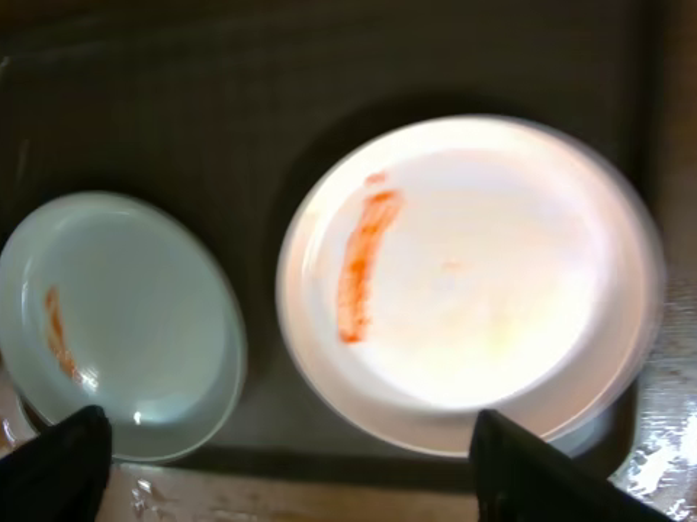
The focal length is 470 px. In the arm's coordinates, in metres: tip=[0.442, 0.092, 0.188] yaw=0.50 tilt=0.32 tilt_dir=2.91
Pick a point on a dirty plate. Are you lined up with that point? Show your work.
Dirty plate: pixel (471, 276)
Where the gripper would land: (368, 250)
Gap right in the picture ~ 0.057 m
Gap up in the picture ~ -0.012 m
Picture right, in the arm's axes = (cos(yaw), sin(yaw)) = (cos(0.50), sin(0.50)) = (0.878, 0.479)
Picture up, in the arm's axes = (-sin(yaw), cos(yaw)) = (-0.479, 0.878)
Move = gap right * picture right + gap up * picture up = 0.057 * (0.878, 0.479) + (-0.012) * (-0.479, 0.878) = (0.056, 0.017) m
Goal = tip + move = (0.442, 0.092) + (0.056, 0.017) = (0.498, 0.109) m
Length of the move = sqrt(0.056**2 + 0.017**2) = 0.059 m
Lined up (within 0.02 m)? 0.059 >= 0.02, so no
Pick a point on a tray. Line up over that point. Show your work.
Tray: pixel (190, 106)
Where the gripper would land: (368, 250)
Gap right in the picture ~ -0.112 m
Gap up in the picture ~ 0.084 m
Picture right, in the arm's axes = (cos(yaw), sin(yaw)) = (cos(0.50), sin(0.50)) = (0.878, 0.479)
Picture up, in the arm's axes = (-sin(yaw), cos(yaw)) = (-0.479, 0.878)
Move = gap right * picture right + gap up * picture up = -0.112 * (0.878, 0.479) + 0.084 * (-0.479, 0.878) = (-0.139, 0.020) m
Goal = tip + move = (0.442, 0.092) + (-0.139, 0.020) = (0.303, 0.112) m
Length of the move = sqrt((-0.139)**2 + 0.020**2) = 0.140 m
Lined up to begin with (within 0.02 m)? 0.140 >= 0.02, so no
